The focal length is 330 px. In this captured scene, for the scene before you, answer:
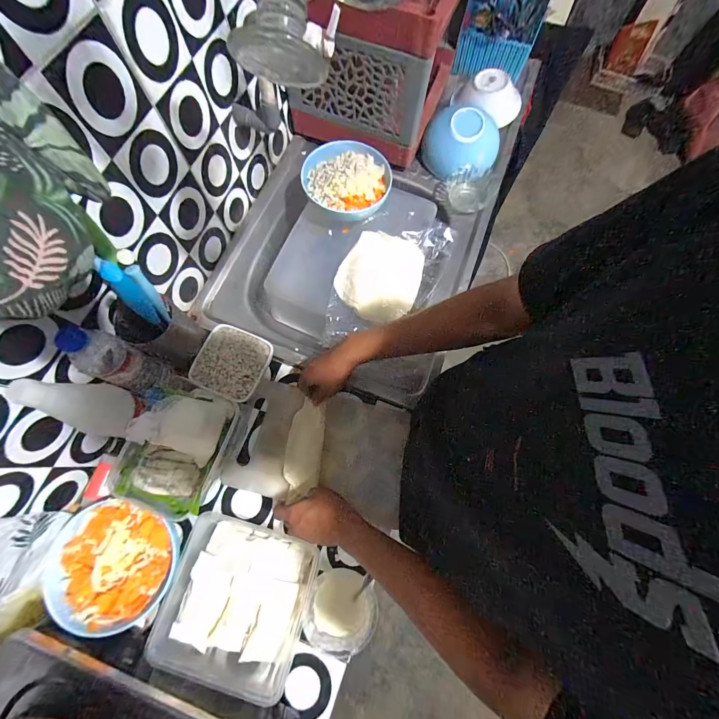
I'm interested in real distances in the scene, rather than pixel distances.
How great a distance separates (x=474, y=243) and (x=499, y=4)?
2.037ft

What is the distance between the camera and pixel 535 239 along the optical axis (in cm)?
171.0

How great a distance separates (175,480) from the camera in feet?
1.642

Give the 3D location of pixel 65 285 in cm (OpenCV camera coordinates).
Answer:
(-19.4, -4.9, 21.7)

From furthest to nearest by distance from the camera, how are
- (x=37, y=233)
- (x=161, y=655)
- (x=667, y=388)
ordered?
(x=161, y=655), (x=667, y=388), (x=37, y=233)

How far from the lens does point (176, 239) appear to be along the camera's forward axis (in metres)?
0.567

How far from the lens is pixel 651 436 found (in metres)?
0.372

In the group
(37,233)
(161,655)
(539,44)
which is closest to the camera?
(37,233)

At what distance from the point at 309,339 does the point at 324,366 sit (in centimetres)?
26.5

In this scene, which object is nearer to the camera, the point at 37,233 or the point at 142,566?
the point at 37,233

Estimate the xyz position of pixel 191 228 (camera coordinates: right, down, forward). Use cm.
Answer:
(-30.0, -23.3, 58.6)

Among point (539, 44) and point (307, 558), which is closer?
point (307, 558)

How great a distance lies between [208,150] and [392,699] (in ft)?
5.463

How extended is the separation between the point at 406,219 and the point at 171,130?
0.445m

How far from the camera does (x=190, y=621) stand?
484mm

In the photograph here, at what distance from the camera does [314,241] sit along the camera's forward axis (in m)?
0.676

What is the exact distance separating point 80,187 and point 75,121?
0.189 metres

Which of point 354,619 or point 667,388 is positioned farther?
point 354,619

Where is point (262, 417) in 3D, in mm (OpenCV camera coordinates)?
(-181, 108, 615)

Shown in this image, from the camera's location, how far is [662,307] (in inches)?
14.41

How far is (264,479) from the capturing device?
573mm

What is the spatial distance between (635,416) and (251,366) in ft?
1.807

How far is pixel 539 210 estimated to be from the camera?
1717 millimetres
